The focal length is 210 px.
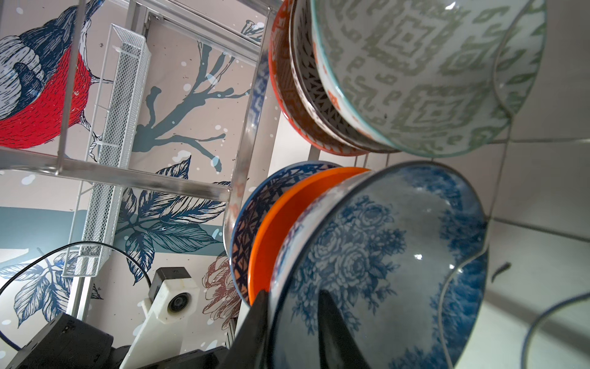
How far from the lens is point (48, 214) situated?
0.451m

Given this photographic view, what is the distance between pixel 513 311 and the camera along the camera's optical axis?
12.4 cm

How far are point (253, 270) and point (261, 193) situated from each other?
46 millimetres

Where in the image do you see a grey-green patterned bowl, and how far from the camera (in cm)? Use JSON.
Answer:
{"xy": [415, 73], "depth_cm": 13.8}

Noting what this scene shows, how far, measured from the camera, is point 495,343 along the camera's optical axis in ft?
0.421

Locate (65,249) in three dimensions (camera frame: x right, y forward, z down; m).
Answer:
(-0.517, 0.468, 0.144)

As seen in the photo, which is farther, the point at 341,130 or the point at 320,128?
the point at 320,128

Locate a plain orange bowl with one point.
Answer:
(285,228)

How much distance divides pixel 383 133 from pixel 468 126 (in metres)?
0.057

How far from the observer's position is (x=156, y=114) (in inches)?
20.04

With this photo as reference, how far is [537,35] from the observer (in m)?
0.102

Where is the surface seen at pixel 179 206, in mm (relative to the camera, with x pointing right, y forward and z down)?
(-306, 554, 62)

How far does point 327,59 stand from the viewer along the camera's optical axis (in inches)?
3.22

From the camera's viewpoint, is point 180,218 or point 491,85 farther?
point 180,218

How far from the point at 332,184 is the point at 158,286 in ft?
0.672

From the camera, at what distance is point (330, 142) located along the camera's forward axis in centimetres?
14.4

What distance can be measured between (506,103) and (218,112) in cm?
57.5

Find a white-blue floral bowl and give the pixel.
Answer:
[383,271]

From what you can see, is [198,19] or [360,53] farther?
[198,19]

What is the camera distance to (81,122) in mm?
455
